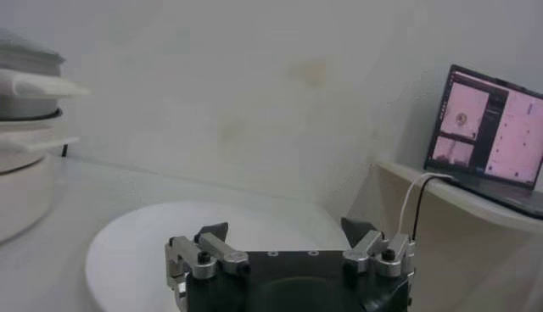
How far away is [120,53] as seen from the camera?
0.61 meters

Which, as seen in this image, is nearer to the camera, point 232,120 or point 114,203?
point 114,203

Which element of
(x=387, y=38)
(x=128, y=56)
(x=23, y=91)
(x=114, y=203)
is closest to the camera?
(x=23, y=91)

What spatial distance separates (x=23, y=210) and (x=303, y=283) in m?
0.38

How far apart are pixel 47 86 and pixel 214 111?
38.4cm

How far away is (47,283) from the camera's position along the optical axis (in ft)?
0.94

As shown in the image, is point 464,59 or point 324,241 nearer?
point 324,241

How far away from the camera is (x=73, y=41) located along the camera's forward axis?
0.59 metres

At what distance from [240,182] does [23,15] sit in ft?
1.87

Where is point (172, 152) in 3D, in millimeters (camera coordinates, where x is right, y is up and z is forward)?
(-240, 22, 664)

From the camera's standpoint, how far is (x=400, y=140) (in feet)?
2.47

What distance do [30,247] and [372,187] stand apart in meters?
0.71

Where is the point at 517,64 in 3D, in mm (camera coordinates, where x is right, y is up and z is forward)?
(670, 265, 762)

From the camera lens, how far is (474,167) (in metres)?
0.70

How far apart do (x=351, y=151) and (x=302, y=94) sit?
0.653ft

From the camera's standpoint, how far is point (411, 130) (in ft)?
2.47

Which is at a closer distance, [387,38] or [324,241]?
[324,241]

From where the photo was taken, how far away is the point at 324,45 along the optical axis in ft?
2.20

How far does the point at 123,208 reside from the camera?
0.47m

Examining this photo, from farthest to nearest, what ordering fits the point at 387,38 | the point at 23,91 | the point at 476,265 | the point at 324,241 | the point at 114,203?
1. the point at 476,265
2. the point at 387,38
3. the point at 324,241
4. the point at 114,203
5. the point at 23,91

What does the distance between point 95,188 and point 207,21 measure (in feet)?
1.38

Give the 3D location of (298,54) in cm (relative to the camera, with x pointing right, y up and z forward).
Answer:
(5.9, 25.4, 66.5)

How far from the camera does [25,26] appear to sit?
0.57m
